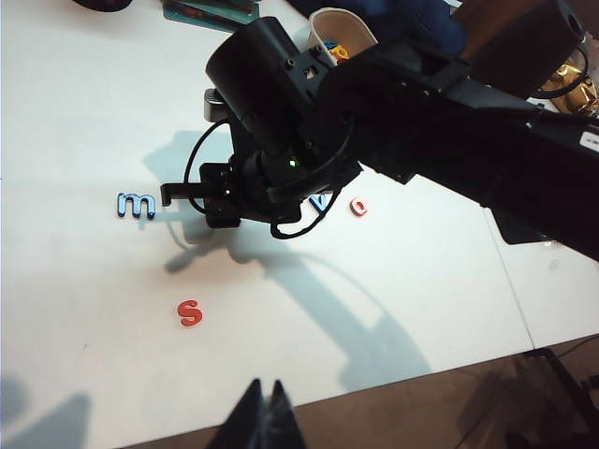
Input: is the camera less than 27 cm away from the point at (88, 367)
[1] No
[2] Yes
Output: 1
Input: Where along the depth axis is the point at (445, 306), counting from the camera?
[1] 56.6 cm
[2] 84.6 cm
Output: 1
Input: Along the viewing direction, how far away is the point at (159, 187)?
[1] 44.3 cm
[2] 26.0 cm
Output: 1
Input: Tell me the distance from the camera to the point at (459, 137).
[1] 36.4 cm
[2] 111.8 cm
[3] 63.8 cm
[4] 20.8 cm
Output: 4
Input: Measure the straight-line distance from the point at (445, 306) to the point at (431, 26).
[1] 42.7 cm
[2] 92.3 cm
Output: 1
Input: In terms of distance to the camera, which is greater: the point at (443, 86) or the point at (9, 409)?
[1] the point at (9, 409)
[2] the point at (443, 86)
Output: 1
